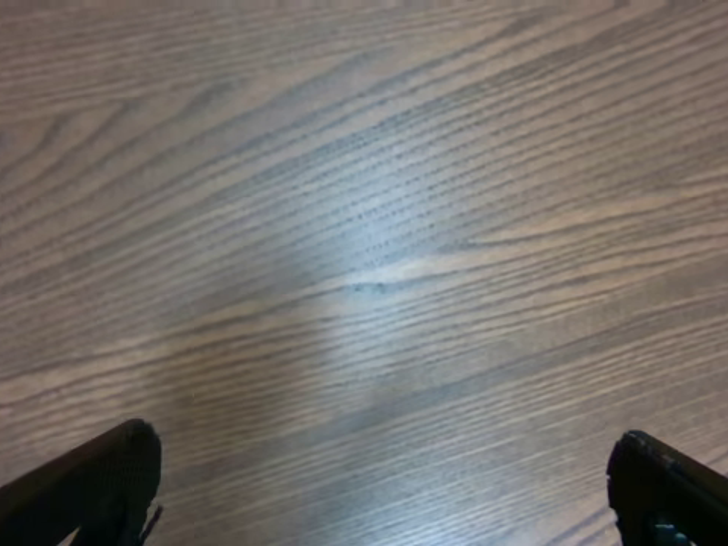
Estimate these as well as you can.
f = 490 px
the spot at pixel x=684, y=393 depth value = 289 mm
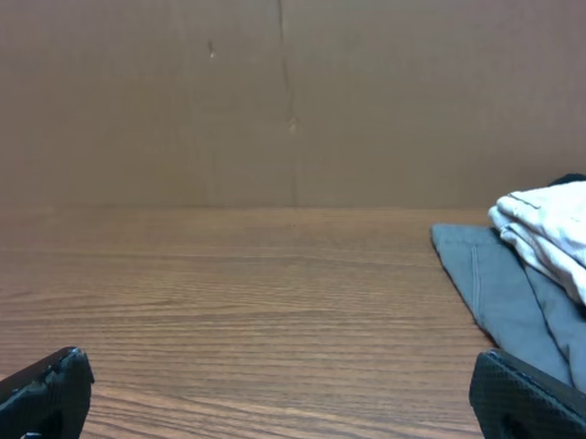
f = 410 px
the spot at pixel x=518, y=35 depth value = 502 mm
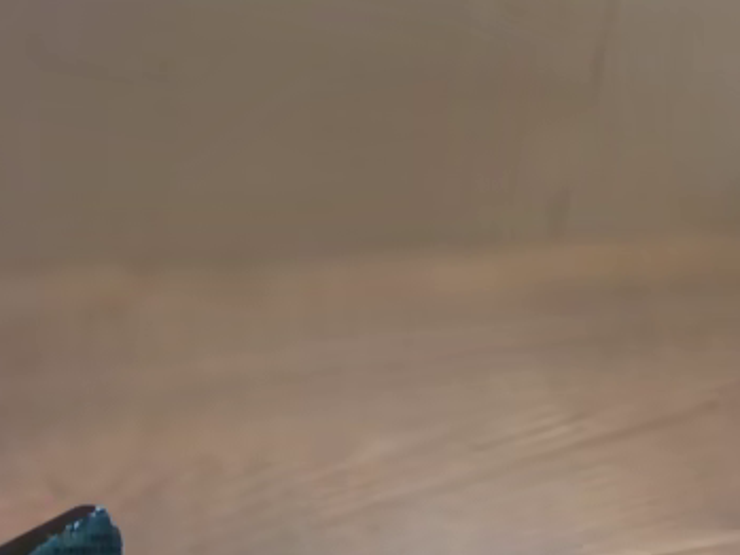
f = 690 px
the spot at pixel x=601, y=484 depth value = 449 mm
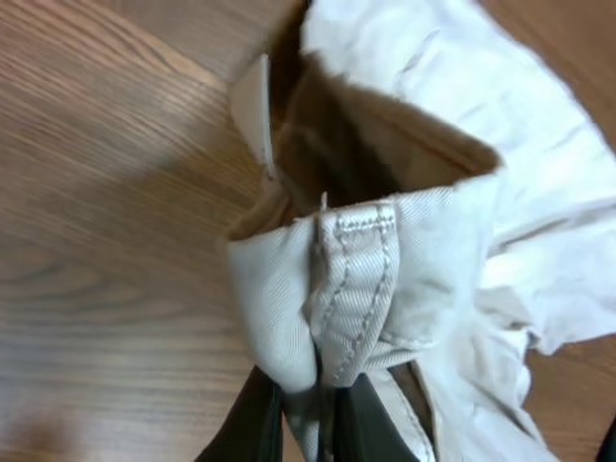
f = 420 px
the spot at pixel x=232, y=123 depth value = 306 mm
